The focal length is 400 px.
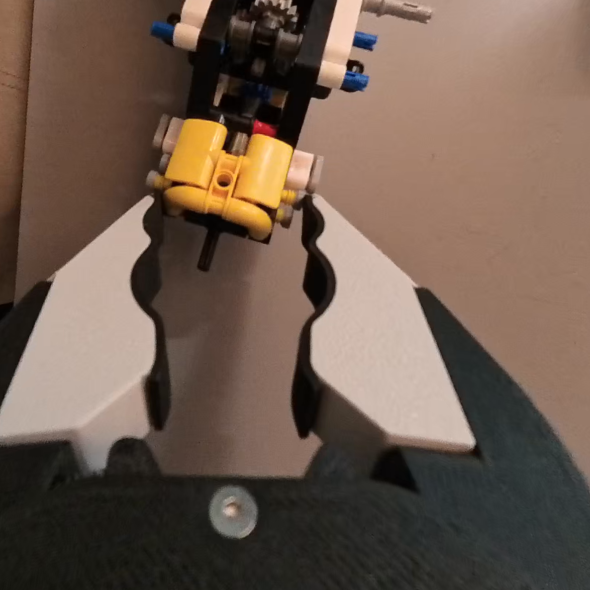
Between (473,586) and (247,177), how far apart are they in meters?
0.107

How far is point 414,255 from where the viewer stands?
21.7 centimetres

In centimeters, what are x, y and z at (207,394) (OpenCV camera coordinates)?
(-4.3, 4.5, 19.4)

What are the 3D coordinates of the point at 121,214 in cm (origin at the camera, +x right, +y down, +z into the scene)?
(-7.9, -3.7, 16.9)

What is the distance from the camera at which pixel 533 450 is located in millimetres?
71

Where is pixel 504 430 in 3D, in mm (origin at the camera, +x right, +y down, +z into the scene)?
(31, 20, 73)

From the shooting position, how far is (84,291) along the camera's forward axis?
8.4cm

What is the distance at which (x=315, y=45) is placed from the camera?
11.9 cm

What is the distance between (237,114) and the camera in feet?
0.429

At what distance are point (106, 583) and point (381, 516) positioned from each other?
0.106 feet

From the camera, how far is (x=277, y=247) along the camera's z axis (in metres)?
0.194

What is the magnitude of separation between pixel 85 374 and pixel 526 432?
0.072 metres

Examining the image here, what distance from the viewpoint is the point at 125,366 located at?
0.071 m

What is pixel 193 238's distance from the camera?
0.593ft

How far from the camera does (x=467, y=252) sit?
226 mm
